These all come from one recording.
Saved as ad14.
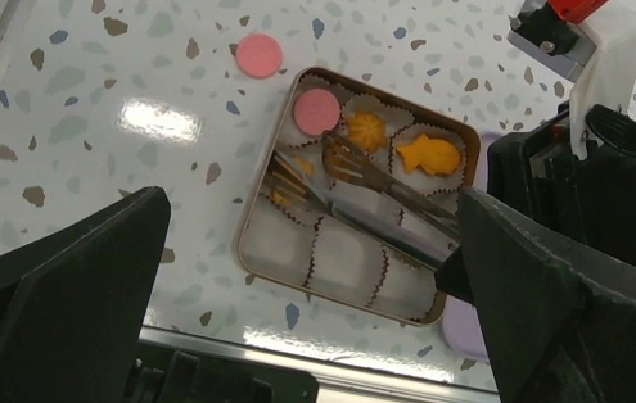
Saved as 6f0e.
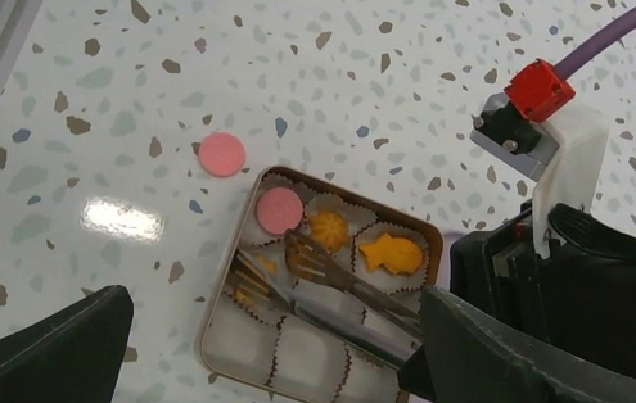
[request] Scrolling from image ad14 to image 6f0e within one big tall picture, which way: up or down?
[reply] Up.
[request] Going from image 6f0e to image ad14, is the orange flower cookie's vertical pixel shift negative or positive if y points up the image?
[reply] Positive.
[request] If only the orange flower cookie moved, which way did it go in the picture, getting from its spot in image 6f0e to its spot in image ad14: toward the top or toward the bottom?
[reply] Toward the top.
